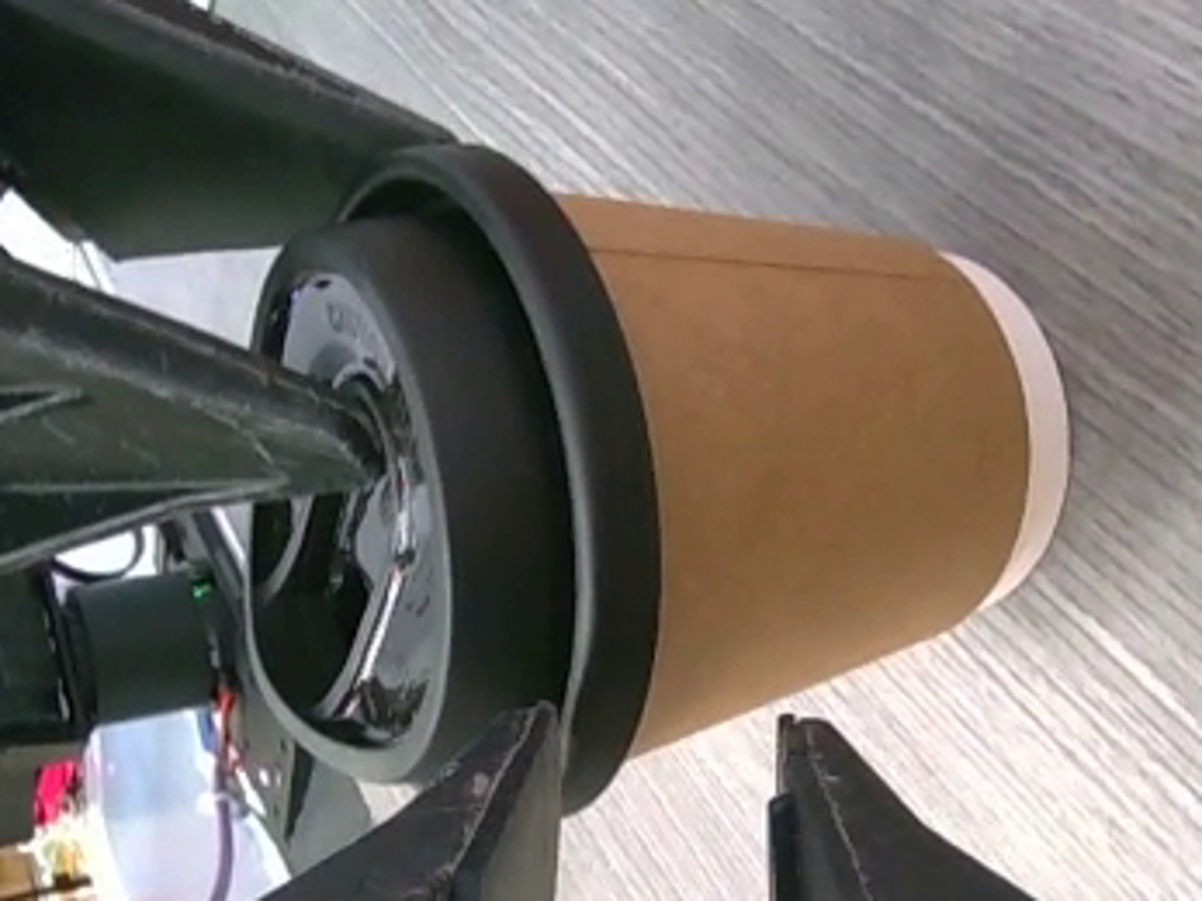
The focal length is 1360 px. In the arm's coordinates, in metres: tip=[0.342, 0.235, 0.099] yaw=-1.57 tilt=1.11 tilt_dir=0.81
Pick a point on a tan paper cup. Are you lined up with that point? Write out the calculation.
Tan paper cup: at (853, 393)
Going straight down, the gripper lands at: (1153, 638)
Error right in the picture: about -0.010 m
Error up in the picture: about 0.037 m
Picture right, in the arm's axes = (cos(yaw), sin(yaw)) = (cos(-1.57), sin(-1.57)) = (0.001, -1.000)
Picture up, in the arm's axes = (-sin(yaw), cos(yaw)) = (1.000, 0.001)
Move = error right * picture right + error up * picture up = -0.010 * (0.001, -1.000) + 0.037 * (1.000, 0.001) = (0.037, 0.010) m
Goal = tip + move = (0.342, 0.235) + (0.037, 0.010) = (0.379, 0.245) m
Length of the move = sqrt(0.037^2 + 0.010^2) = 0.038 m
Lined up (within 0.02 m)? 0.038 >= 0.02, so no
